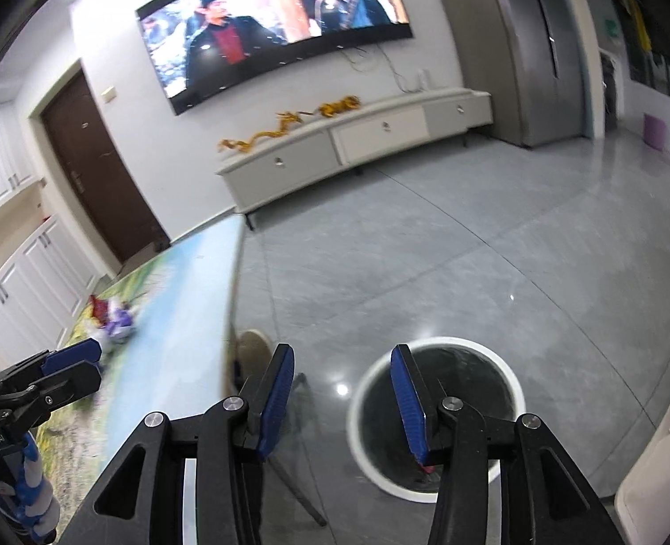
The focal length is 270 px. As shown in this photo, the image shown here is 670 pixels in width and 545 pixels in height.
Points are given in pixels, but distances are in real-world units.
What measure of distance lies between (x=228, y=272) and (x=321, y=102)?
1.530m

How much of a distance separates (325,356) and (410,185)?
1014 mm

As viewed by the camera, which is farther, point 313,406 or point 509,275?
point 509,275

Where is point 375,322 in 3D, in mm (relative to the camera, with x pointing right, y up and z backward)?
(119, -145, -782)

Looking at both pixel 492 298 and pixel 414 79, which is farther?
pixel 414 79

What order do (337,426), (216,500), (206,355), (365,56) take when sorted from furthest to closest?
(365,56)
(337,426)
(206,355)
(216,500)

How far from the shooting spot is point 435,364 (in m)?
0.406

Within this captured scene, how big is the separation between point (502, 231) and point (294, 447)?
99.5 centimetres

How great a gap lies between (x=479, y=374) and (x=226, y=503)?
0.419 metres

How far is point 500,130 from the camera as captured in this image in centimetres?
147.4

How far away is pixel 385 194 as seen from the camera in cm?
135.3

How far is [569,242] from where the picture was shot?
0.734 m

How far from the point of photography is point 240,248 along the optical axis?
1.264 ft

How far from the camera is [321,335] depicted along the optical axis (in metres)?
0.812

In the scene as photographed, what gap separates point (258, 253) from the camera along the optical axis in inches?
51.35

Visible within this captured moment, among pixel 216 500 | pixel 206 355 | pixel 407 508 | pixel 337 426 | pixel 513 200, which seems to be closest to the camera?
pixel 216 500

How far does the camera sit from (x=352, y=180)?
1590mm

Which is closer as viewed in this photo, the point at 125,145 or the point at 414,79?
the point at 125,145

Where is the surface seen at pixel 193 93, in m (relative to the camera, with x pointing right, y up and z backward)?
(-0.805, 1.017, -1.146)

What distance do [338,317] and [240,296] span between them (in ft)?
1.560

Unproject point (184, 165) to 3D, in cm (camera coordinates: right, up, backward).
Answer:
(-94.5, 67.7, -144.0)

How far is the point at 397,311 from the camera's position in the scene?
785mm

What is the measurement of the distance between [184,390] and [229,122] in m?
1.612
